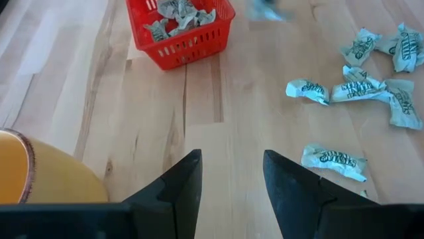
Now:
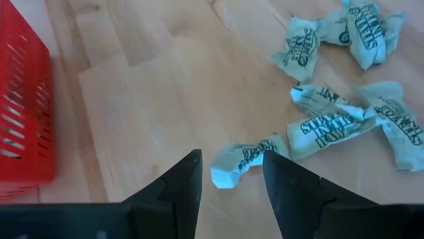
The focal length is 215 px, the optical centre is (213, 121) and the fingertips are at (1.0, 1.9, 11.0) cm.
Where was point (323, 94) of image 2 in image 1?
[362, 74]
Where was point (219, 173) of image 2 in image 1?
[291, 87]
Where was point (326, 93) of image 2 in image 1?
[364, 74]
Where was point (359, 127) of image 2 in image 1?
[374, 91]
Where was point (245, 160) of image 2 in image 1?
[306, 86]
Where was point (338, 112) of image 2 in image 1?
[366, 81]
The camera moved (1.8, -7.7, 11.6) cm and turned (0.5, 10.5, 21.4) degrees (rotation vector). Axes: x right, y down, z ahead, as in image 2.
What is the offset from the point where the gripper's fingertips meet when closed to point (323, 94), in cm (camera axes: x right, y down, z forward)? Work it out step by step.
Match in image 1: (362, 74)
Lens distortion: small
Without the rotation = (362, 74) rotated by (-0.5, -10.5, -21.4) degrees = (287, 41)
Shift in y = 41 - 94 = -53 px
Pixels from centre = 41 - 121 = -80 px
Depth = (focal length * move down - pixels from centre * move ahead) / shift = (215 * (-7.7) - (-80) * 11.6) / (-53) = (-1655.5 - (-928)) / (-53) = -727.5 / (-53) = 13.7 cm
Right of the camera = (x - centre x) * depth / focal length = (323 - 213) * 13.7 / 215 = 7.0 cm
Down from the camera = (y - centre y) * depth / focal length = (94 - 121) * 13.7 / 215 = -1.7 cm
Offset = (right, down, depth) - fingertips = (7.0, -1.7, 13.7) - (1.0, 1.9, 11.0) = (6.0, -3.6, 2.7) cm
Between the fingers? no
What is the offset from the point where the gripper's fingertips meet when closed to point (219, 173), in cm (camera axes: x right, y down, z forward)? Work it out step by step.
Match in image 1: (291, 87)
Lens distortion: small
Without the rotation = (291, 87) rotated by (-0.5, -10.5, -21.4) degrees = (233, 72)
Shift in y = 72 - 173 = -101 px
Pixels from centre = 72 - 121 = -49 px
Depth = (focal length * move down - pixels from centre * move ahead) / shift = (215 * (-7.7) - (-49) * 11.6) / (-101) = (-1655.5 - (-568.4)) / (-101) = -1087.1 / (-101) = 10.8 cm
Right of the camera = (x - centre x) * depth / focal length = (219 - 213) * 10.8 / 215 = 0.3 cm
Down from the camera = (y - centre y) * depth / focal length = (173 - 121) * 10.8 / 215 = 2.6 cm
Offset = (right, down, depth) - fingertips = (0.3, 2.6, 10.8) - (1.0, 1.9, 11.0) = (-0.7, 0.7, -0.2) cm
Between the fingers? yes
